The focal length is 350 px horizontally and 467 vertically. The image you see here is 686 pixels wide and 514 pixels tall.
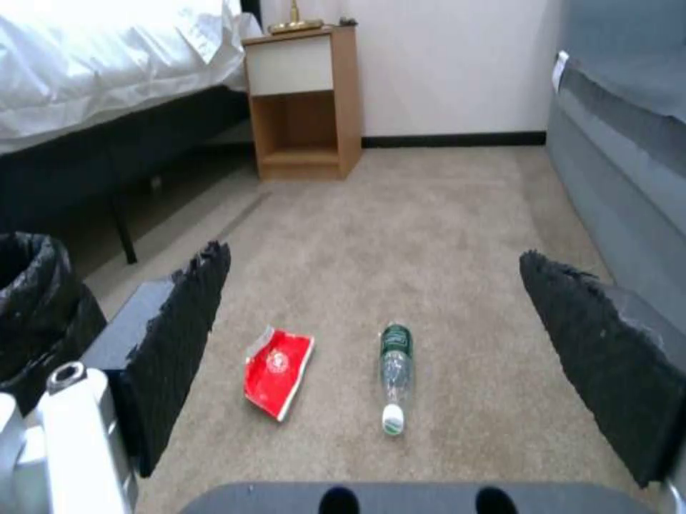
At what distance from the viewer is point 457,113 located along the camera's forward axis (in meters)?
1.582

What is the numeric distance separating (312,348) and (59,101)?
2.333 feet

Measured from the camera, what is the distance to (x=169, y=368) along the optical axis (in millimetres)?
79

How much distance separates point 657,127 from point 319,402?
0.668 metres

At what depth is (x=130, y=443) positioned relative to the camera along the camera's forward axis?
7.0 cm

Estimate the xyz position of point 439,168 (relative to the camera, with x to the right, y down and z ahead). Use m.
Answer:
(0.399, -0.280, 1.439)

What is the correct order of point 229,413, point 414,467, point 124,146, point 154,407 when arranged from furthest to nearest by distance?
point 124,146
point 229,413
point 414,467
point 154,407

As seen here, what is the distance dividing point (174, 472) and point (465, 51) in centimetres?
154.8

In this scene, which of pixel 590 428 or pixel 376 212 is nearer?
pixel 590 428

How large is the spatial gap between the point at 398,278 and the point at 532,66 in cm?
108.1

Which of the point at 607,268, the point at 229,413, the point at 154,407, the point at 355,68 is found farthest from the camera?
the point at 355,68

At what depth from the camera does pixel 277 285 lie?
2.925 feet

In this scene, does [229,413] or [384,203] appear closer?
[229,413]

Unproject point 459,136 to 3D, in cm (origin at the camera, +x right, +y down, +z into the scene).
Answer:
(53.7, -42.3, 161.1)

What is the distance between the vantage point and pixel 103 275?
103.2cm

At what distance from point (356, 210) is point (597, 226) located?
2.217 feet

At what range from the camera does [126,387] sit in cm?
6.6

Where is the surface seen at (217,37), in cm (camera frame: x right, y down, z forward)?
(-42.4, -55.9, 116.8)

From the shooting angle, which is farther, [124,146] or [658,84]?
[124,146]

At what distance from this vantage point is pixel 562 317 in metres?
0.098

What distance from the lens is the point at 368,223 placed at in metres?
1.114

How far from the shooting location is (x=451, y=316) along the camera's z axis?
28.91 inches

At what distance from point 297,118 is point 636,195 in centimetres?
138.2
